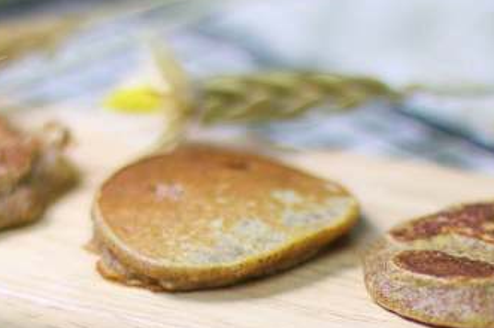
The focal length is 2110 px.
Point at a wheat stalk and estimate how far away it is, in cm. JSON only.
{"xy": [282, 96], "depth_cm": 52.1}
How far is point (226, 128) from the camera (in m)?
0.539
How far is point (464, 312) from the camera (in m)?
0.428
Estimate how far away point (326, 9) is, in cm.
67.9
